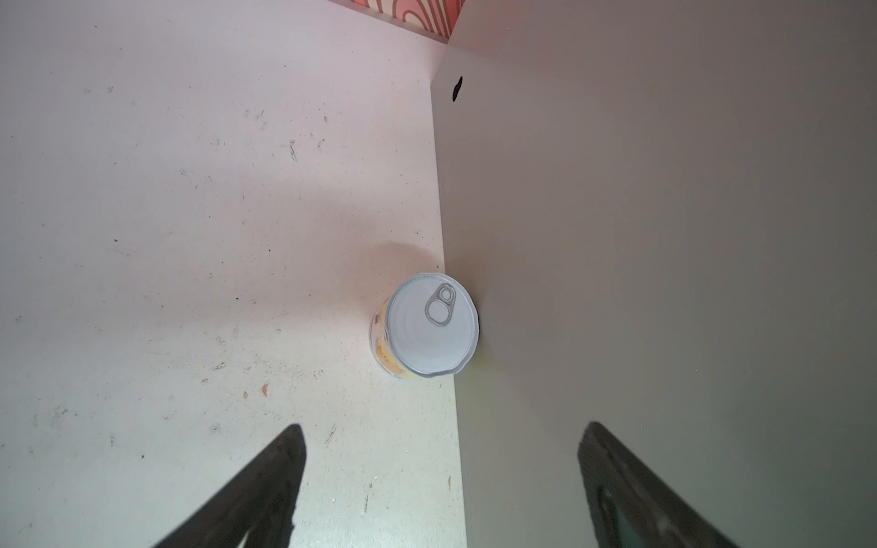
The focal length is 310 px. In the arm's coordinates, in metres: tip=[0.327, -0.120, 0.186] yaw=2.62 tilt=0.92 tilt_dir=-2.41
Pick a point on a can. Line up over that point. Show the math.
Can: pixel (425, 322)
Where the gripper would land: (353, 420)
Offset right in the image: about 0.036 m
Offset up in the image: about 0.063 m
Image right, in the arm's axes = (cos(yaw), sin(yaw)) = (cos(2.62), sin(2.62)) = (-0.867, 0.498)
Image up, in the arm's axes = (-sin(yaw), cos(yaw)) = (-0.498, -0.867)
Move = offset right * image right + offset up * image up = 0.036 * (-0.867, 0.498) + 0.063 * (-0.498, -0.867) = (-0.063, -0.037) m
Goal = tip + move = (0.327, -0.120) + (-0.063, -0.037) = (0.264, -0.157) m
Distance to move = sqrt((-0.063)^2 + (-0.037)^2) = 0.073 m
Lined up to begin with (within 0.02 m)? 0.073 >= 0.02, so no
